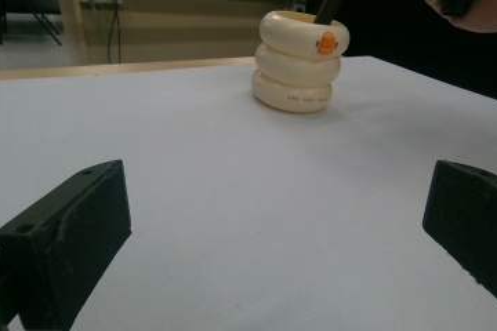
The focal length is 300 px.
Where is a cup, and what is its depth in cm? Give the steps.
Location: (300, 51)
Endpoints: (256, 52), (338, 72)
Apparent size = sqrt((338 - 256)^2 + (72 - 52)^2) = 84 px
True size: about 9.7 cm
Depth = focal length * true size / apparent size = 300 * 9.7 / 84 = 34.6 cm
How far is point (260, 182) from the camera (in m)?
0.240
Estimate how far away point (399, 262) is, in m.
0.190
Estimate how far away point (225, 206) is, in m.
0.211
